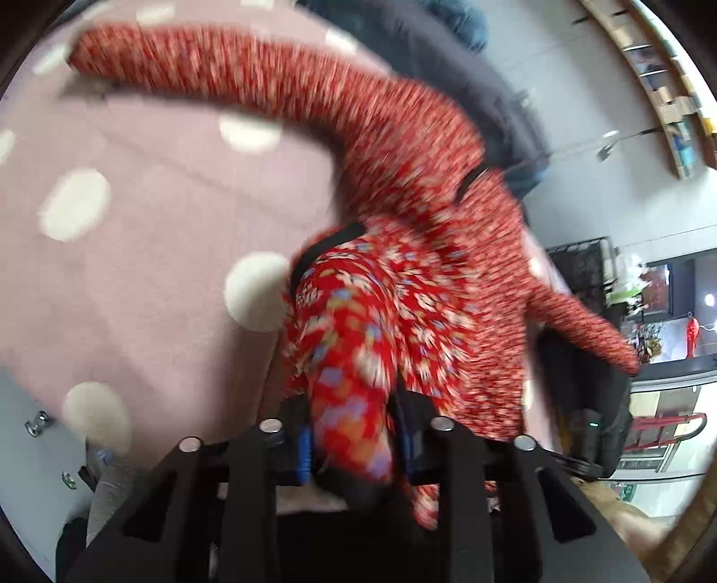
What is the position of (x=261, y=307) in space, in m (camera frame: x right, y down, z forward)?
(-0.078, 0.004, 0.218)

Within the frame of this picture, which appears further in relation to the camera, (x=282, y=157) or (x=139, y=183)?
(x=282, y=157)

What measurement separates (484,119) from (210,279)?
89.9 centimetres

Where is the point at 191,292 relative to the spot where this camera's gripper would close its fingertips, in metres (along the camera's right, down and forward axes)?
(-0.126, -0.042, 0.055)

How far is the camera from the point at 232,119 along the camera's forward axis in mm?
214

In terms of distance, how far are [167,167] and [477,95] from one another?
0.889 metres

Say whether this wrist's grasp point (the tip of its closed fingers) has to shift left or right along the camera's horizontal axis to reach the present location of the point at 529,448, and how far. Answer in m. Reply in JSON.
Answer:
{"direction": "right", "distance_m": 0.050}

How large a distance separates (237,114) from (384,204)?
0.602ft

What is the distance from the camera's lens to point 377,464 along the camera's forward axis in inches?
3.14

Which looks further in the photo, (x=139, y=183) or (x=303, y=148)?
(x=303, y=148)

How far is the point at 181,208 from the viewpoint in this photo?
185 millimetres

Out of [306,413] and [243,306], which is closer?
[306,413]

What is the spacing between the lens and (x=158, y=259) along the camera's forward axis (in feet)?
0.562

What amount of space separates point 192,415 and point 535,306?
53.6 cm

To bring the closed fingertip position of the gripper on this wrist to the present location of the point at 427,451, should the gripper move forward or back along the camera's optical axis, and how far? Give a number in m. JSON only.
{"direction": "back", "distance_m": 0.059}

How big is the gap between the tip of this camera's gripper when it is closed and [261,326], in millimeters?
116

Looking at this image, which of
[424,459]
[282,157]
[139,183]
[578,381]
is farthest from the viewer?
[578,381]

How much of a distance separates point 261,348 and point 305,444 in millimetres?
151

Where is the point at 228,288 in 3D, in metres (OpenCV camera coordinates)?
(-0.102, -0.011, 0.204)

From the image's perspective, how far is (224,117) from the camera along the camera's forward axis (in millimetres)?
209

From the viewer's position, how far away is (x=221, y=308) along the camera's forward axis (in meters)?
0.199

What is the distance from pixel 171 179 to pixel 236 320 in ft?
0.451

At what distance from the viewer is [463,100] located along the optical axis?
666mm

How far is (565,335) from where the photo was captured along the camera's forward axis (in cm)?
44.8

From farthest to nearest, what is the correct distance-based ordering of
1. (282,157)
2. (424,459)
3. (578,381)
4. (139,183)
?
(578,381)
(282,157)
(139,183)
(424,459)

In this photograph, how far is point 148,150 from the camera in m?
0.165

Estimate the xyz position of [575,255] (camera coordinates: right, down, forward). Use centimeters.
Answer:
(110.2, -23.5, 105.9)
